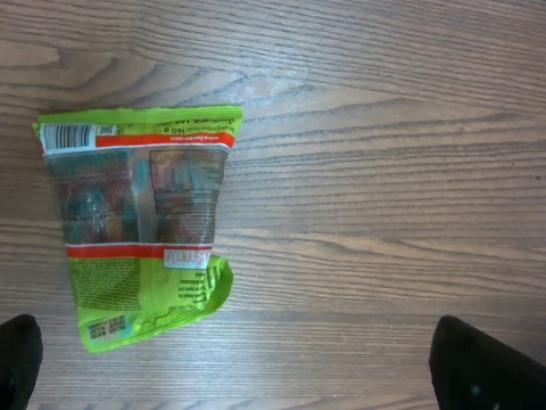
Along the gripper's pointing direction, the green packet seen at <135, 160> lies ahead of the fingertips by 16.1 centimeters.
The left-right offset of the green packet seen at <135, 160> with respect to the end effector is 6.1 centimeters to the left.
